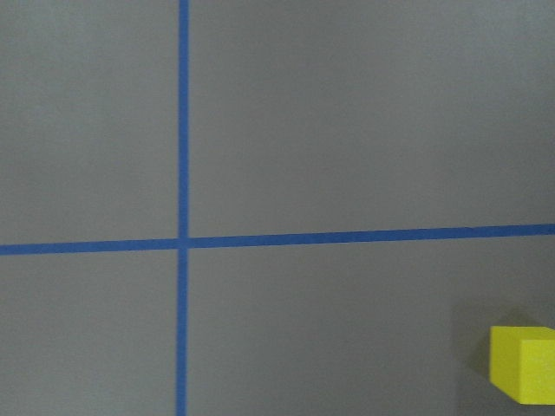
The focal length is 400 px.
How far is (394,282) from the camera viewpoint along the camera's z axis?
0.37m

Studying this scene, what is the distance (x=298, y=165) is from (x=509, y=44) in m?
0.23

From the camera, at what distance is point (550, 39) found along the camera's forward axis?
0.38 meters

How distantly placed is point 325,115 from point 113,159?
20.9 centimetres

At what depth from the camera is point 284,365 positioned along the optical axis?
1.216 feet

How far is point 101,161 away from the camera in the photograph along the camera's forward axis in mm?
390

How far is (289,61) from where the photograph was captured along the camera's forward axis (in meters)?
0.39

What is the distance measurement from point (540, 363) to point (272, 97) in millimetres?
317

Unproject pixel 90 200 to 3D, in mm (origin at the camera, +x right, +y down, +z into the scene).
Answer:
(-180, -9, 389)

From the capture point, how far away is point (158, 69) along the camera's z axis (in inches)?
15.45

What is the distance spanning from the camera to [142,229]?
0.38m

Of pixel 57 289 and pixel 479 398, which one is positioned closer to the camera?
pixel 479 398

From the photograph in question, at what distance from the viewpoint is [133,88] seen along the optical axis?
393mm

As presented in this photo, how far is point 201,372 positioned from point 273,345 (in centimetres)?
7.2

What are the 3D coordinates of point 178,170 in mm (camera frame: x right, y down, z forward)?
(-95, -38, 386)

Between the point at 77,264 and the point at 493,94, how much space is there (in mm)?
425

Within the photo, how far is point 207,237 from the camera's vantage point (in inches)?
15.00

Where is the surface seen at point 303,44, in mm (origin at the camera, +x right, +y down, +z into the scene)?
(25, -159, 387)

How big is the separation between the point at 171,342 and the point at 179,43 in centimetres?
28.7
